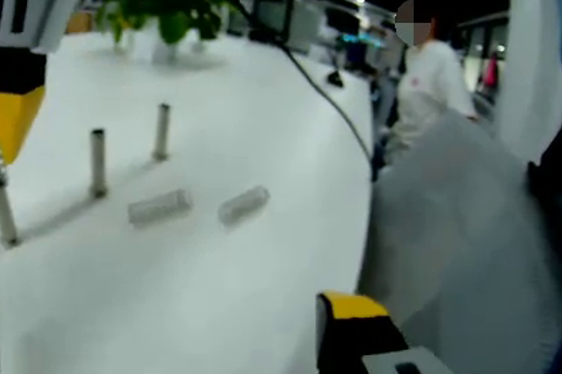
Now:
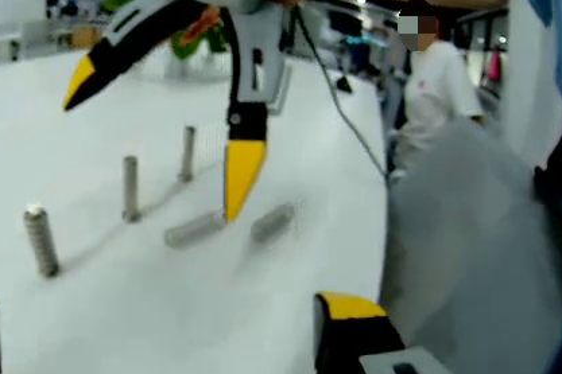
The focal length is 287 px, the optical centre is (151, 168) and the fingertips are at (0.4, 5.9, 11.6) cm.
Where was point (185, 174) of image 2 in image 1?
[159, 152]
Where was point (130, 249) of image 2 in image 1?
[94, 222]
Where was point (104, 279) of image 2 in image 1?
[64, 250]
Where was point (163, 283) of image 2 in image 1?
[124, 257]
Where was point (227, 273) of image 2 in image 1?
[194, 253]
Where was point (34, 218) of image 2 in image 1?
out of view
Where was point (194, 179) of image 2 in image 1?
[169, 158]
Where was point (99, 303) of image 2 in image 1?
[56, 274]
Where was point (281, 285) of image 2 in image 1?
[254, 269]
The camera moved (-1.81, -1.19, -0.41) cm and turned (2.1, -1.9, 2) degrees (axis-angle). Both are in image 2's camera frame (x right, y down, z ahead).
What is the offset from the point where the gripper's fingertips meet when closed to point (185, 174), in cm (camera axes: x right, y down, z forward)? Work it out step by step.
In image 1: (159, 152)
Lens distortion: small
Without the rotation = (159, 152) rotated by (-2.1, 1.9, -2) degrees = (168, 162)
Shift in x = 168 - 185 = -17 px
Pixels from centre = 168 - 151 = 17 px
Depth = (focal length · move right - pixels from centre · move ahead) / shift = (287 · (-1.81) - 17 · (-0.41)) / (-17) = (-519.47 - (-6.97)) / (-17) = -512.5 / (-17) = 30.1 cm
Right of the camera = (x - centre x) · depth / focal length = (185 - 151) · 30.1 / 287 = 3.6 cm
Down from the camera = (y - centre y) · depth / focal length = (174 - 168) · 30.1 / 287 = 0.6 cm
Offset = (right, down, depth) - fingertips = (3.6, 0.6, 30.1) - (0.4, 5.9, 11.6) = (3.2, -5.3, 18.5) cm
Between the fingers? no
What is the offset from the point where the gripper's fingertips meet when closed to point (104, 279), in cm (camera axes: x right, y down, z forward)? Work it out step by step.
In image 1: (64, 250)
Lens distortion: too large to triangulate
Depth by eye ≈ 18.6 cm
Right of the camera ≈ -3.2 cm
Down from the camera ≈ 7.7 cm
Offset = (right, down, depth) - fingertips = (-3.2, 7.7, 18.6) - (0.4, 5.9, 11.6) = (-3.6, 1.8, 7.0) cm
Between the fingers? no
